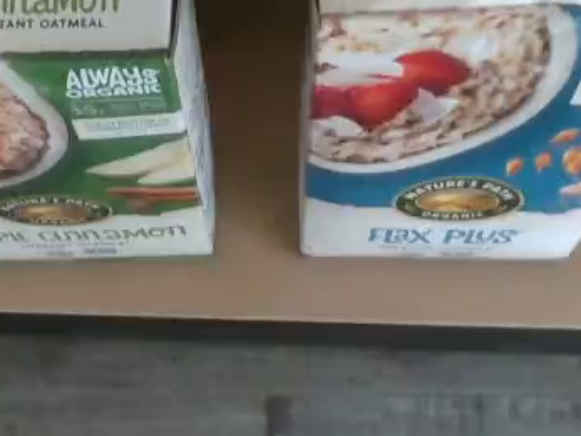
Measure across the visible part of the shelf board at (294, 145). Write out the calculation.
Actual size ≈ 15.1 cm
Opposite edges: (289, 321), (299, 28)
Size in the image = √((299 − 289)² + (321 − 28)²) = 293 px
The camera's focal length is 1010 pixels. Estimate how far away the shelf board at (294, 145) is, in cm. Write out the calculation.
Depth = focal length × actual size ÷ size in the image = 1010 × 15.1 ÷ 293 = 52.1 cm
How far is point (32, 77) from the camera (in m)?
0.310
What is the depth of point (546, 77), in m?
0.327
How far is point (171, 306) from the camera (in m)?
0.498
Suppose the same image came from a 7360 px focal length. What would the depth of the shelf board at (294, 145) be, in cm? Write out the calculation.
Depth = focal length × actual size ÷ size in the image = 7360 × 15.1 ÷ 293 = 379.3 cm
